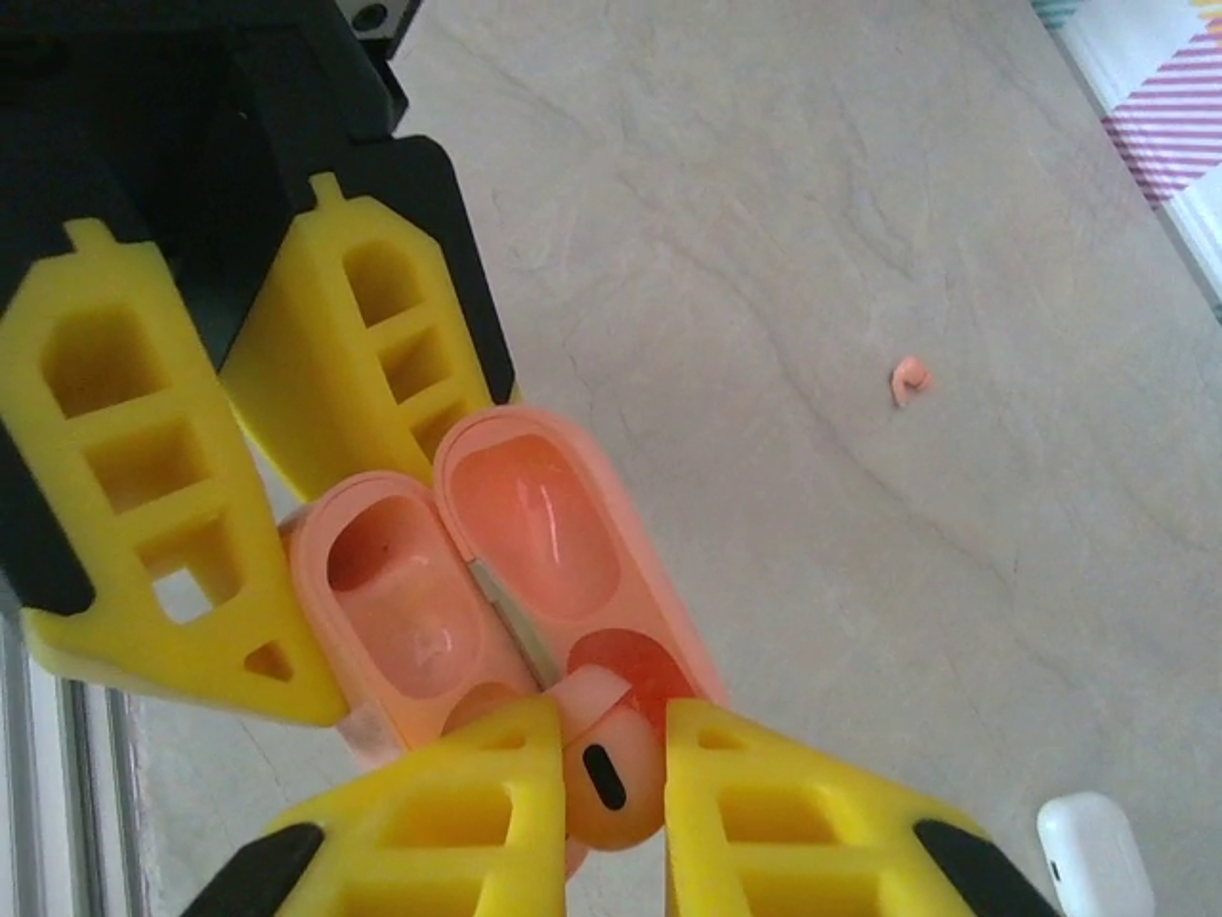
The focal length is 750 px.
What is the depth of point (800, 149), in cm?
50.2
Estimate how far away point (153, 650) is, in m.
0.079
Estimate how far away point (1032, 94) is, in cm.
57.7
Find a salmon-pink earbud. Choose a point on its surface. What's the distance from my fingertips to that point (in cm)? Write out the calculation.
Where the fingertips would meet: at (614, 744), depth ≈ 9.3 cm
Salmon-pink earbud: at (615, 780), depth ≈ 8.6 cm
Ahead = object depth - fingertip depth = 8.6 - 9.3 = -0.7 cm
Right of the fingertips ≈ 0.0 cm
Down from the fingertips ≈ 0.1 cm
Distance = sqrt(ahead^2 + right^2 + down^2) = sqrt((-0.7)^2 + 0.0^2 + 0.1^2) = 0.7 cm
